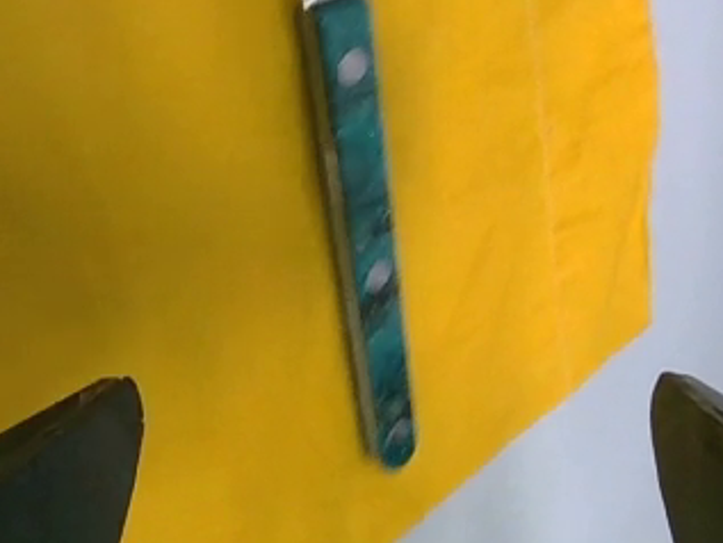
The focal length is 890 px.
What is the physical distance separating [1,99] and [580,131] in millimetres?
143

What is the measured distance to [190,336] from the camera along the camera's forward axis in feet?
0.549

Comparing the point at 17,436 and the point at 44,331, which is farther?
the point at 44,331

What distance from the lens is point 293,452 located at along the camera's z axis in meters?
0.196

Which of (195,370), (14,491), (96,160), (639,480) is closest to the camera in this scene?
(14,491)

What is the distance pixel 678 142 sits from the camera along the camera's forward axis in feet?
0.847

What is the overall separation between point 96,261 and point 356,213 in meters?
0.054

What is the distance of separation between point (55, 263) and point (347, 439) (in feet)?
0.282

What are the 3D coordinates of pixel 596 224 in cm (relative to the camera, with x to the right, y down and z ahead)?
(6.5, -1.3, 24.3)

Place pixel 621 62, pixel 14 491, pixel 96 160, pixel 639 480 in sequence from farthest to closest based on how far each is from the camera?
pixel 639 480 → pixel 621 62 → pixel 96 160 → pixel 14 491

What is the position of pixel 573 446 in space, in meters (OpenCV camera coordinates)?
(0.067, 0.055, 0.279)

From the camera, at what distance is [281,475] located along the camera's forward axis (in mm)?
196

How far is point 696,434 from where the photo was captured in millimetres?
125

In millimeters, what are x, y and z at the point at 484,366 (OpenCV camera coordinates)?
(32, 25, 231)

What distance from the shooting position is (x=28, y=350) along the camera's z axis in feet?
0.482

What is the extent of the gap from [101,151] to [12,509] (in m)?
0.062

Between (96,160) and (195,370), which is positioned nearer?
(96,160)

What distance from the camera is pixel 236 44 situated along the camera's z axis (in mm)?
153

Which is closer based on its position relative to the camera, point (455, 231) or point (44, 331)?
point (44, 331)

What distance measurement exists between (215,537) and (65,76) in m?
0.102

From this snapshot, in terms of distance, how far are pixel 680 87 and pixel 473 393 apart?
10.5 centimetres

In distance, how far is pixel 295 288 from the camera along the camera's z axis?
0.591 ft

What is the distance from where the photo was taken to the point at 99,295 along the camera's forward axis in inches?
5.98
